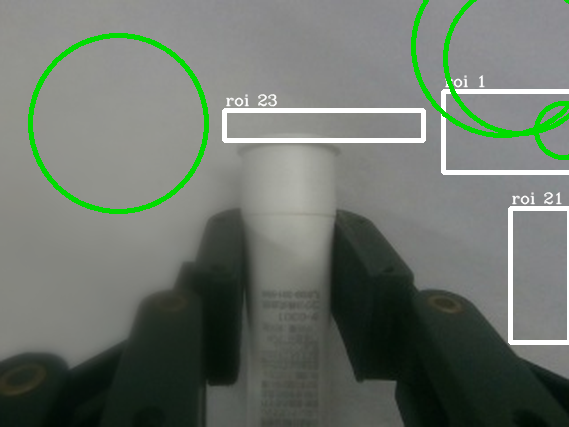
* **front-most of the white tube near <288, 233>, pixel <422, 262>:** white tube near <288, 233>
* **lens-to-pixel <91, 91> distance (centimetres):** 11.9
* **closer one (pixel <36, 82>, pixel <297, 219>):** pixel <297, 219>
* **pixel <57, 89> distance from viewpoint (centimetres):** 11.8
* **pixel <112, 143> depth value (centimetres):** 11.7
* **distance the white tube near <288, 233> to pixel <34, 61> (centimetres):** 10.7
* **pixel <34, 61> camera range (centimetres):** 11.9
